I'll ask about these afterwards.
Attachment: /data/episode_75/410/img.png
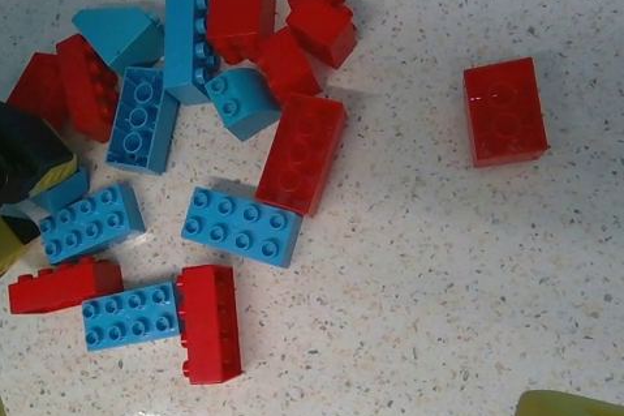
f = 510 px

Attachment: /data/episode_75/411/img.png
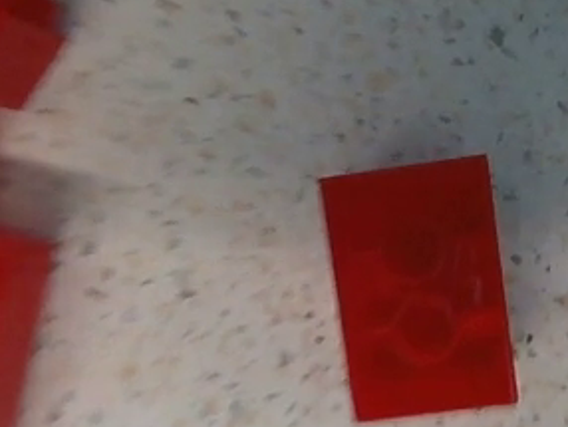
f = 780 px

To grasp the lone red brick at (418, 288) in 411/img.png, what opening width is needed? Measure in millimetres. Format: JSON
{"estimate_mm": 32}

